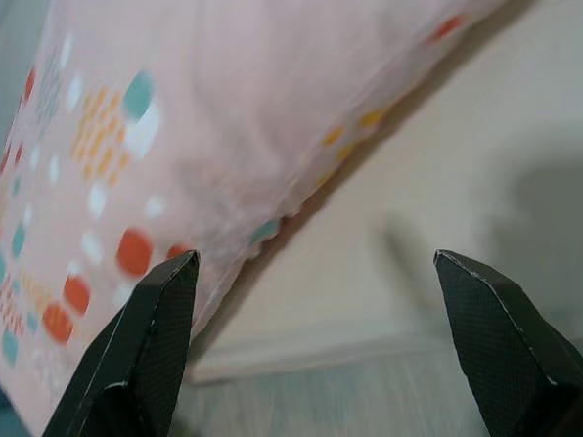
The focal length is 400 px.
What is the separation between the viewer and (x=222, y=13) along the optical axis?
196mm

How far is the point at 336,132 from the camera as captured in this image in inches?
8.14

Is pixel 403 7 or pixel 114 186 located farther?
pixel 114 186

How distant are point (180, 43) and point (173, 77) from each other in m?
0.019

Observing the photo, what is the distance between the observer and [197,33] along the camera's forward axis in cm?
20.4

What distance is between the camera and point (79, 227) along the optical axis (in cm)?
27.1

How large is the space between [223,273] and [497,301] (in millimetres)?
207

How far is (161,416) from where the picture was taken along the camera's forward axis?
0.078 metres

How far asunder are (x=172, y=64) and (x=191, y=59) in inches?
0.51

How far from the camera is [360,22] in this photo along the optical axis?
0.569 feet

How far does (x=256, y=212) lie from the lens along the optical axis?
0.766ft

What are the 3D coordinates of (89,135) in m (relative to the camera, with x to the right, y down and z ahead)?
(-0.135, -0.056, 0.261)

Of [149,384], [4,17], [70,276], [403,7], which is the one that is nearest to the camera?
[149,384]

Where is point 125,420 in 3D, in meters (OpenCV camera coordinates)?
(-0.029, 0.036, 0.069)

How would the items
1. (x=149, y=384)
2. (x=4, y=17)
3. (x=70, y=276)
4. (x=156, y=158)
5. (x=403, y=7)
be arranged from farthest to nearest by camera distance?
(x=4, y=17), (x=70, y=276), (x=156, y=158), (x=403, y=7), (x=149, y=384)

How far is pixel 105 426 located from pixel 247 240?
0.188 meters

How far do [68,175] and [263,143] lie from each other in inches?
6.50

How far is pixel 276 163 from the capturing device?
20.7 centimetres

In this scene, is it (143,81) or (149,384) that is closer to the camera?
(149,384)

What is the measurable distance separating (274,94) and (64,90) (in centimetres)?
19.6

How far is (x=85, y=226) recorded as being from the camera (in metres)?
0.267

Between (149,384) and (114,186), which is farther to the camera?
(114,186)

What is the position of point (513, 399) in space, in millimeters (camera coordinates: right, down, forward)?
(42, 35, 77)
